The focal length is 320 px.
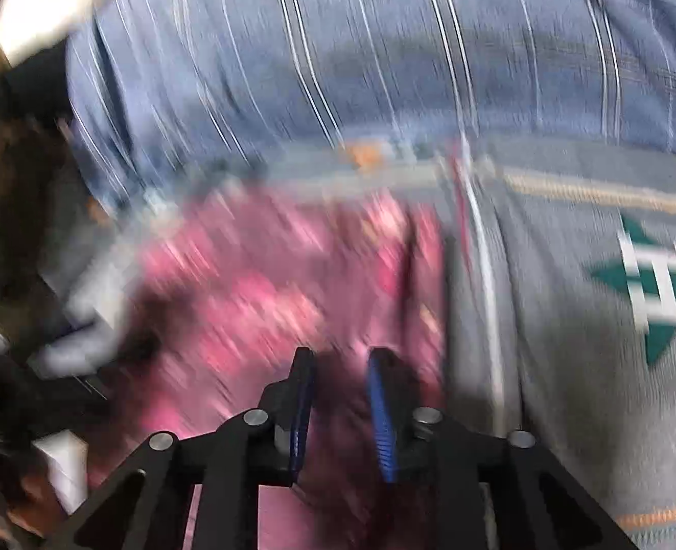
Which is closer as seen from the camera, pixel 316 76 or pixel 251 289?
pixel 251 289

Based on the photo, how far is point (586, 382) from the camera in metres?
0.100

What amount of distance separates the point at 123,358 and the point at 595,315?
27.0 cm

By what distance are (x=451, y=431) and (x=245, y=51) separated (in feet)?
1.291

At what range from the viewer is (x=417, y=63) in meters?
0.245

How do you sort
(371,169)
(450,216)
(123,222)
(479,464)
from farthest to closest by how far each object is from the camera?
(123,222) → (371,169) → (450,216) → (479,464)

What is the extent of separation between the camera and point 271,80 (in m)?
0.302

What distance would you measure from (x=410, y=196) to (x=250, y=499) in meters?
0.211

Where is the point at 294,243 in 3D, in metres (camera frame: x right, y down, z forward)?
(-0.024, -0.017, 0.169)

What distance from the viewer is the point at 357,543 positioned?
0.261 ft

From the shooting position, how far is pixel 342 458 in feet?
0.332

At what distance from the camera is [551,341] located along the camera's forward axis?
0.118m

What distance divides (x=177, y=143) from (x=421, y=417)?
1.549 ft

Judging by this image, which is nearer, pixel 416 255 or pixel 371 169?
pixel 416 255

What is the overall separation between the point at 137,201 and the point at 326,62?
0.395 metres

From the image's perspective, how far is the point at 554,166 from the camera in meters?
0.192

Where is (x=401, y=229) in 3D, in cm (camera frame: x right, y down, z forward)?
(3.2, -2.3, 15.5)

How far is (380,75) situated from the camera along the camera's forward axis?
26.7cm

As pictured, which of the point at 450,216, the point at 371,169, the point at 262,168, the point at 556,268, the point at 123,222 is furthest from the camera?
the point at 123,222

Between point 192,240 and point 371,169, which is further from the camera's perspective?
point 371,169

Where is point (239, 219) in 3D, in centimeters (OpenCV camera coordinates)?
(-6.3, -3.5, 19.2)

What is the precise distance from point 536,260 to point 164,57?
488 millimetres
